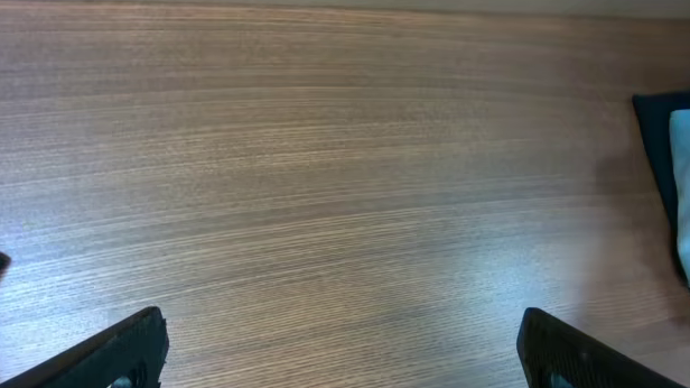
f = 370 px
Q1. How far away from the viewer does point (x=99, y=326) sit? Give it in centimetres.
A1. Depth: 27cm.

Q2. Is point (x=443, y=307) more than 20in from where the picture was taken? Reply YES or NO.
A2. NO

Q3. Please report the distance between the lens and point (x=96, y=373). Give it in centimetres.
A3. Depth: 7cm.

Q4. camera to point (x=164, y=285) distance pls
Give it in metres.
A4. Roughly 0.29m.

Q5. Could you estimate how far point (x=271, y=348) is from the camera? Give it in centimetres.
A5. Somewhere near 30cm.

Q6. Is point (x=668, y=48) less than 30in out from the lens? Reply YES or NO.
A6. YES

